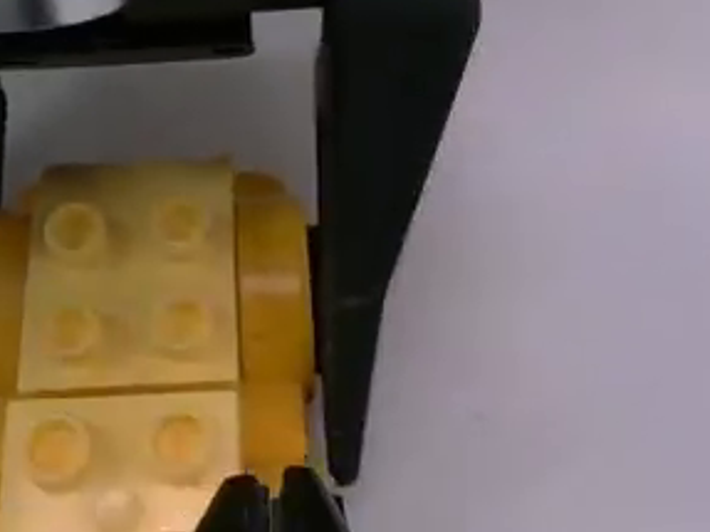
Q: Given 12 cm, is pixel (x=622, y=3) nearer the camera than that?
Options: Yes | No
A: No
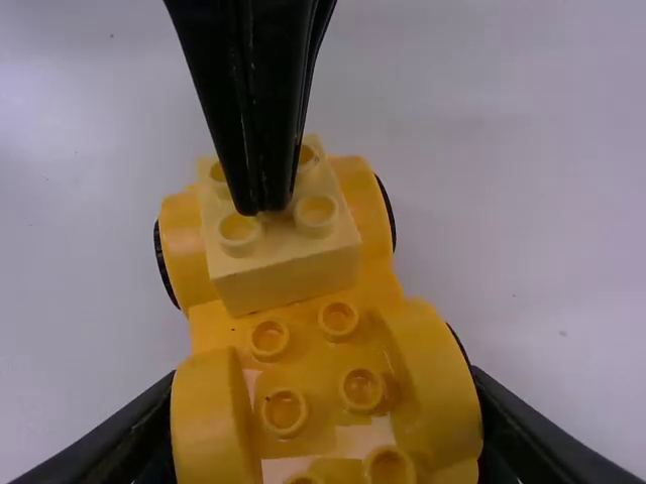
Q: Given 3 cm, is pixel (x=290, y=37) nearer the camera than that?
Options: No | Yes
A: No
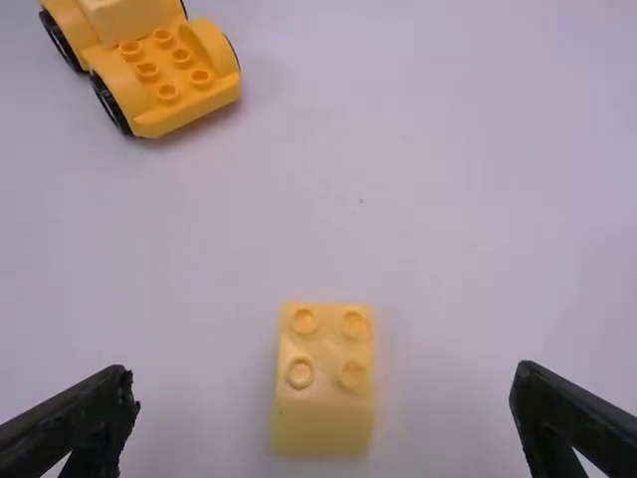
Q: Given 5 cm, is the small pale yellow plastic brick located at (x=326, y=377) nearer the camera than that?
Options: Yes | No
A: No
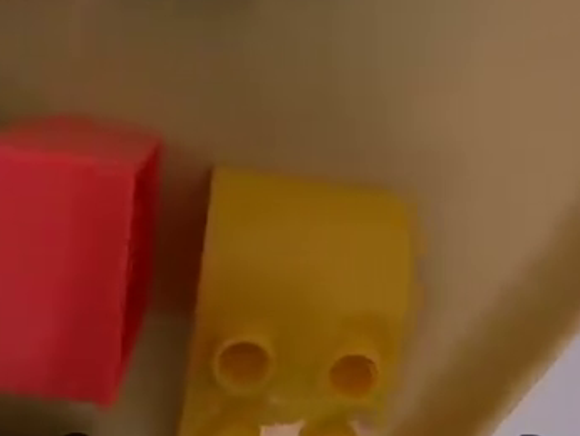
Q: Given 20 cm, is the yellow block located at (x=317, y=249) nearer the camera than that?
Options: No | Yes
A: Yes
